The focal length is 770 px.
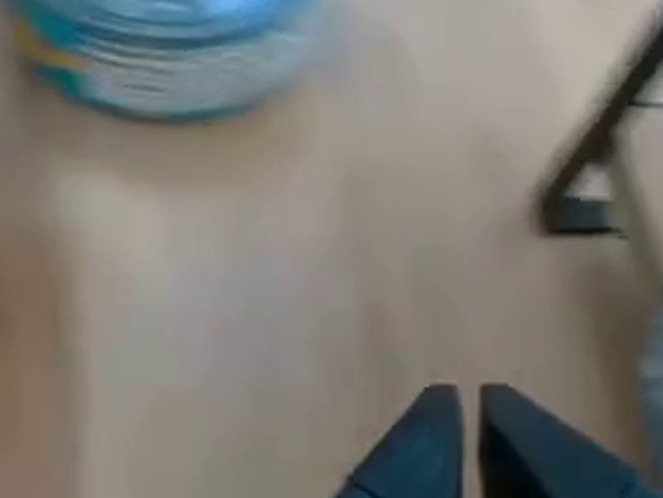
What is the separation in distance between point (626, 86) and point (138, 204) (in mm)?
116

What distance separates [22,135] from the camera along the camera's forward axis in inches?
7.69

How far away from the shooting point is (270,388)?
0.174 meters

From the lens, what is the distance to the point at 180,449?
0.165 meters

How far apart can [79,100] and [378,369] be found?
0.102m

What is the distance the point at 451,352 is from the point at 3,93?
128mm

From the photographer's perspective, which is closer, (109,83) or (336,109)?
(109,83)

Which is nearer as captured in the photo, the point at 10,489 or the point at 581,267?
the point at 10,489

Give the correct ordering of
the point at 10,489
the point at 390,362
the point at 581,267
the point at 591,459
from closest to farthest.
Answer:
the point at 591,459 → the point at 10,489 → the point at 390,362 → the point at 581,267

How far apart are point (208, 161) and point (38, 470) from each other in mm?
83

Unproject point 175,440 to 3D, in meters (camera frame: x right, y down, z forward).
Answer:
(-0.033, 0.041, 0.166)

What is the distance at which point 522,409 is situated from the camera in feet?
0.302

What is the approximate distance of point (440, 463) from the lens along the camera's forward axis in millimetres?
77

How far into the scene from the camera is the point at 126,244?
0.186 m

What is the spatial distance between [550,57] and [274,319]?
0.407ft

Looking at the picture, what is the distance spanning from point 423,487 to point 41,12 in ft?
0.497

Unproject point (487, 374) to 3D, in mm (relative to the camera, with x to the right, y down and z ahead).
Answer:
(38, 31, 183)

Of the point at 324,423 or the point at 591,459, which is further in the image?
the point at 324,423

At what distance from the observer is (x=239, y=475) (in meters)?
0.164

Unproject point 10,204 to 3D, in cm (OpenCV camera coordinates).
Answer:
(-7.4, -1.0, 18.6)

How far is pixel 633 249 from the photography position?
16.3cm

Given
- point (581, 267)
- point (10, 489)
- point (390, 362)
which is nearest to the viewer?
point (10, 489)

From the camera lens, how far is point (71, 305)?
0.579 feet
